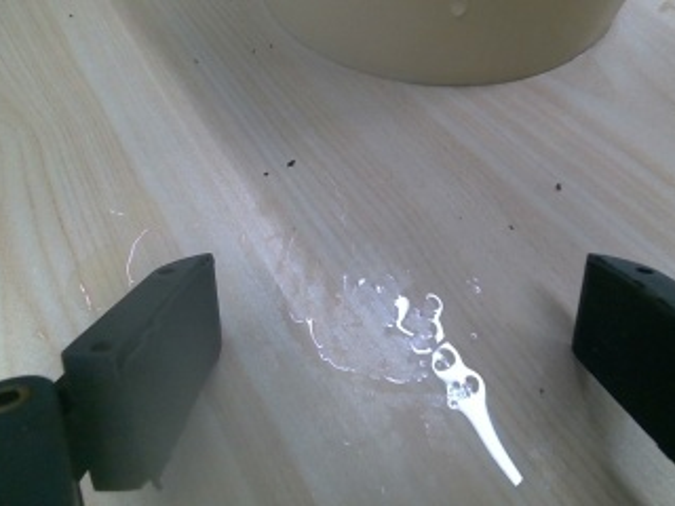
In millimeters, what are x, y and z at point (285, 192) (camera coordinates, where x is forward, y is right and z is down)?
(124, -14, -16)

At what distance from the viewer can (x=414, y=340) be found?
103 millimetres

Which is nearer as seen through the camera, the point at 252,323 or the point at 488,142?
the point at 252,323

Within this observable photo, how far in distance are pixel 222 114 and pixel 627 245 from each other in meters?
0.118

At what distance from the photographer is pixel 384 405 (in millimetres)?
96

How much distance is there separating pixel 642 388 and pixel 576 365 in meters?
0.027

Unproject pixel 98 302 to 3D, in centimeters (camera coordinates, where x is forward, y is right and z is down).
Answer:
(11.1, -5.7, 1.2)

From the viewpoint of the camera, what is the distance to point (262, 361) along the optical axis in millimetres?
102

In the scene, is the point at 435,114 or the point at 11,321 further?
the point at 435,114

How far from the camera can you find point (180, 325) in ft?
0.247

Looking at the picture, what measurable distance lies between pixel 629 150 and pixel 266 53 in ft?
0.378

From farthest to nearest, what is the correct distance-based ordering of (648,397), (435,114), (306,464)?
(435,114), (306,464), (648,397)

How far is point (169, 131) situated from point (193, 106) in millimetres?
11

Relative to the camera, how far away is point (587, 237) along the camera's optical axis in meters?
0.113

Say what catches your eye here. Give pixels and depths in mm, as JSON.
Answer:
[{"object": "small wet splash", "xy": [406, 338], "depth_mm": 103}, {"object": "desk", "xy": [34, 127], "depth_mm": 140}]

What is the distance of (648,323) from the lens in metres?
0.069

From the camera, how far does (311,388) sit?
9.9 centimetres

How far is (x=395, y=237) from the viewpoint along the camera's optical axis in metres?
0.116
